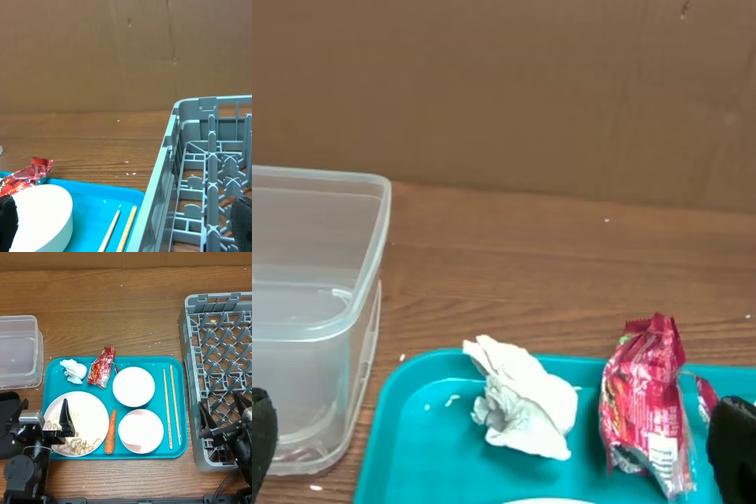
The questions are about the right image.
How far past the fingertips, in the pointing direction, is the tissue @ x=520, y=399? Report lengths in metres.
0.126

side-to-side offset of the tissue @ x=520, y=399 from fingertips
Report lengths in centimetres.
right: 1.5

